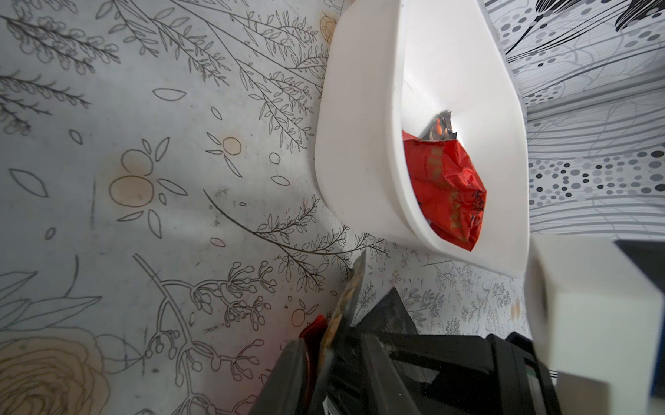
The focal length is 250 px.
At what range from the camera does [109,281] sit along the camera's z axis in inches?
3.30

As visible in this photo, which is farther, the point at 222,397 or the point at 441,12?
the point at 441,12

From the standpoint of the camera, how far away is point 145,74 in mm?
94

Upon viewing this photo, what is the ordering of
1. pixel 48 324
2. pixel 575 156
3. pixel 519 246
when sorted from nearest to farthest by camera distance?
pixel 48 324, pixel 519 246, pixel 575 156

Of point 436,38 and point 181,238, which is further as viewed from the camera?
point 436,38

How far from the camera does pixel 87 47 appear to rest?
0.083 metres

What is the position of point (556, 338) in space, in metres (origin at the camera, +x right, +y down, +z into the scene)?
(0.065, 0.036, 0.074)

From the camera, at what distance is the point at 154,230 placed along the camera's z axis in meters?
0.093

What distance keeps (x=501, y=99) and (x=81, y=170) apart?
309 mm

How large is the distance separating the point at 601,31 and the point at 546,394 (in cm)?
65.5

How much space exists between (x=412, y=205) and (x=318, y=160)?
0.063 metres

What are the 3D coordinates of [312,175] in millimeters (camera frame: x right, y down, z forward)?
(-12, -17, 148)

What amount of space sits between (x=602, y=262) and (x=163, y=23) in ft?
0.553

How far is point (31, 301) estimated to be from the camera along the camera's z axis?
0.236 ft

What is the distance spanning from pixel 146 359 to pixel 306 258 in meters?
0.079

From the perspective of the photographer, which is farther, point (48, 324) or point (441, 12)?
point (441, 12)

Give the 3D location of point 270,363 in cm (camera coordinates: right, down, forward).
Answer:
(-3.1, 7.3, 12.4)

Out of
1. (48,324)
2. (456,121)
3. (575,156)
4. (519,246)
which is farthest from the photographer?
(575,156)

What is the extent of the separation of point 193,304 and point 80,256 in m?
0.040

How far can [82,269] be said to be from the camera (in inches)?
3.13

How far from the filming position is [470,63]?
0.691 feet

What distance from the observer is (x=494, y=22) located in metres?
0.465

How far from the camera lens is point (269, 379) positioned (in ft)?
0.233
